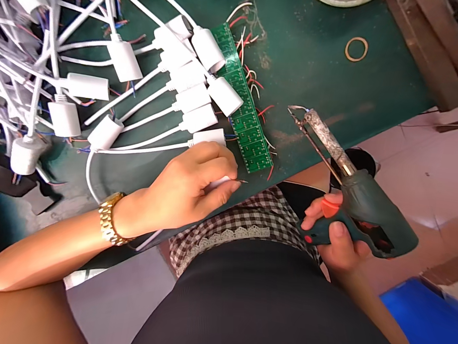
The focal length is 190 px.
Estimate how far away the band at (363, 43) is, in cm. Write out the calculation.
Endpoints: (356, 36), (356, 62)
Physical size ≈ 3.7 cm
Size in pixels = 62 - 36 = 26 px
Distance from the camera = focal length * physical size / size in pixels = 190 * 3.7 / 26 = 27.0 cm
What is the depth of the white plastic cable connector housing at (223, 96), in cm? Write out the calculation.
Endpoints: (208, 77), (234, 112)
Physical size ≈ 5.8 cm
Size in pixels = sqrt((234 - 208)^2 + (112 - 77)^2) = 44 px
Distance from the camera = focal length * physical size / size in pixels = 190 * 5.8 / 44 = 25.0 cm
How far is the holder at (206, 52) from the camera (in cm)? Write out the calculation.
Endpoints: (196, 27), (218, 70)
Physical size ≈ 6.4 cm
Size in pixels = sqrt((218 - 196)^2 + (70 - 27)^2) = 48 px
Distance from the camera = focal length * physical size / size in pixels = 190 * 6.4 / 48 = 25.3 cm
